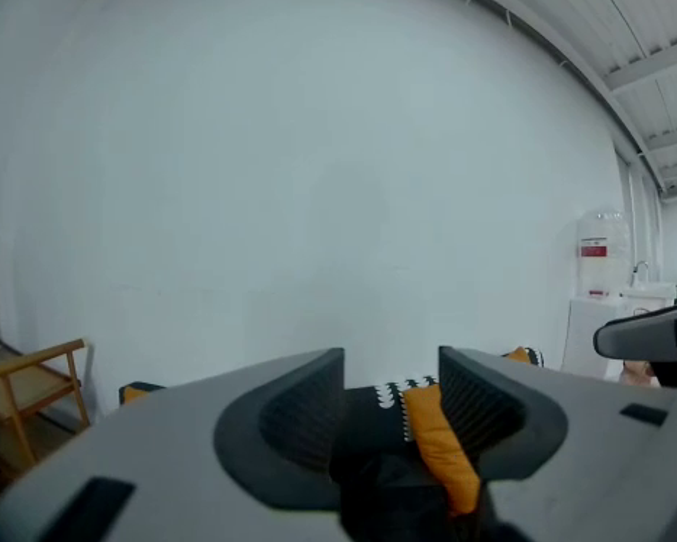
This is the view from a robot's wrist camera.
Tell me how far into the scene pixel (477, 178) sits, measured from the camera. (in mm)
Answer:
Roughly 644 mm from the viewpoint.
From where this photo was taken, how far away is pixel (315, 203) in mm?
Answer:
Its depth is about 590 mm.
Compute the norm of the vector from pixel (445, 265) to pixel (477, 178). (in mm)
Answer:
Close to 359 mm.
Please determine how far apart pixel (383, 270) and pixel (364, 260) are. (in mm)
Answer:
63 mm or so.
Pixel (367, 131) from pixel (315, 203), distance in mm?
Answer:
Around 287 mm.
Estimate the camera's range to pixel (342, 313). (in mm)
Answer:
617 mm.
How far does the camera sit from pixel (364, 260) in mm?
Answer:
Maybe 615 mm.
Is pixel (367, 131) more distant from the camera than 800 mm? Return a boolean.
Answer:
False
